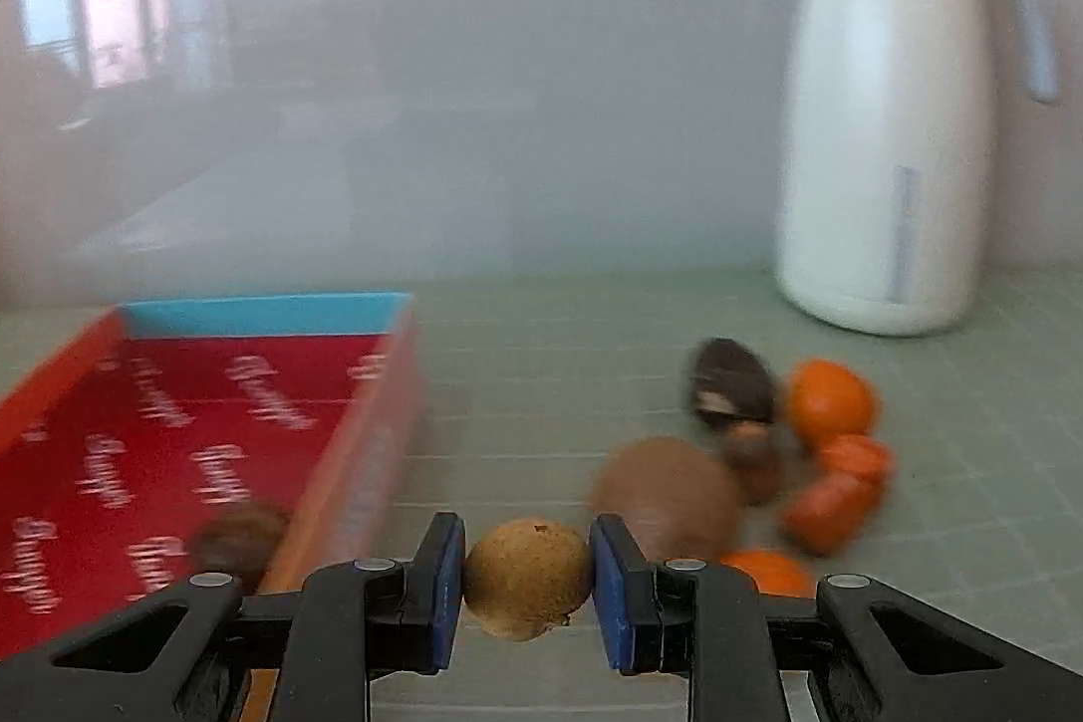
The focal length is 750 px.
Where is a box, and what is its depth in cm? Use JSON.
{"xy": [67, 503], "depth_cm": 30.3}
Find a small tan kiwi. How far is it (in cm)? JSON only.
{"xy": [526, 576], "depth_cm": 12.3}
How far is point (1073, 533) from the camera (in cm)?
24.6
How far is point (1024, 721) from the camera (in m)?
0.056
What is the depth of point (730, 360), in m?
0.340
